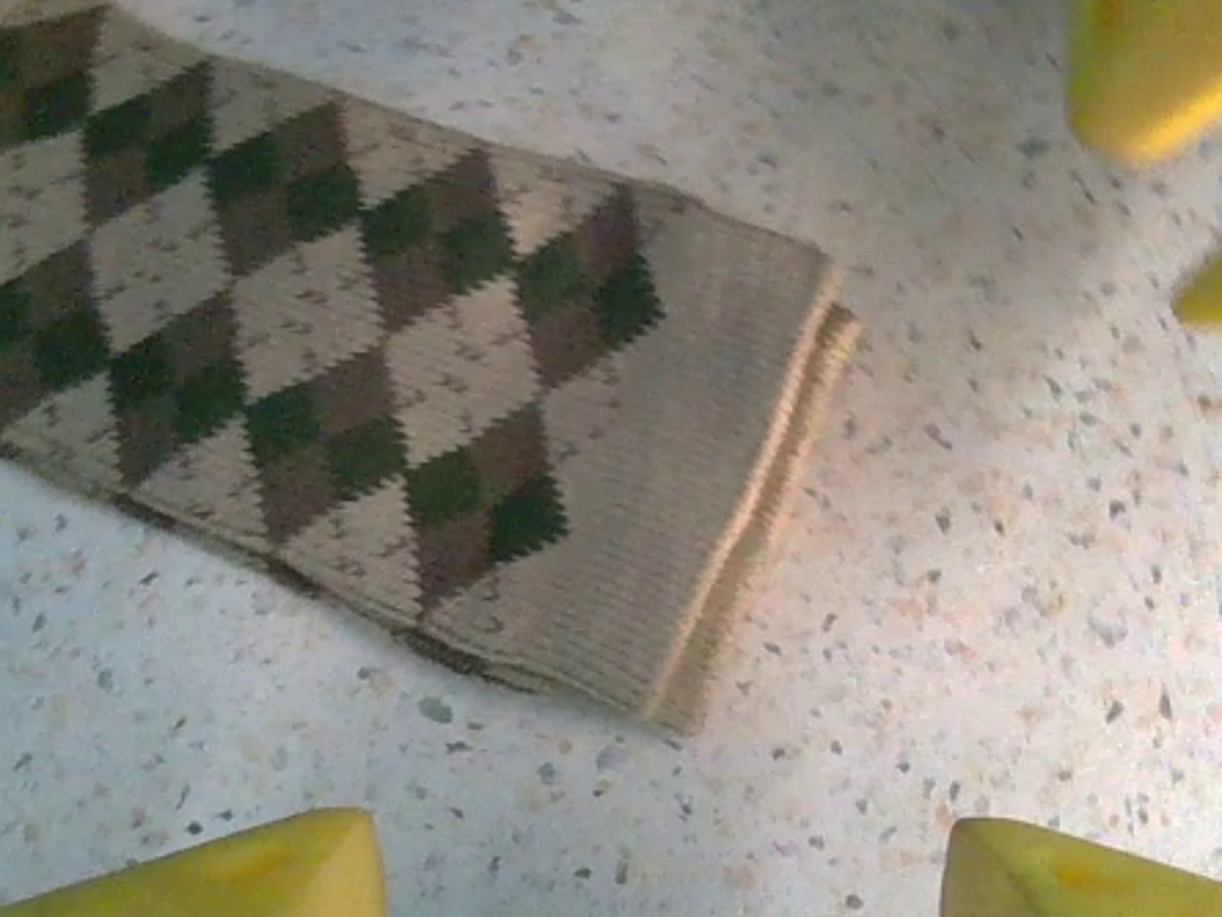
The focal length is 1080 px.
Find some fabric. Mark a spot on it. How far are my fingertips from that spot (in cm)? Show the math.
Where the fingertips would meet: at (658, 877), depth ≈ 9.3 cm
Fabric: at (494, 395), depth ≈ 17.0 cm
Forward = object depth − fingertip depth = 17.0 − 9.3 = 7.7 cm
Right of the fingertips ≈ -2.5 cm
Down from the fingertips ≈ -4.8 cm
Distance = √(forward² + right² + down²) = √(7.7² + (-2.5)² + (-4.8)²) = 9.4 cm
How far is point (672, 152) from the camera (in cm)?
18.7
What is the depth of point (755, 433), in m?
0.161
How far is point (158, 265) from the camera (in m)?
0.179
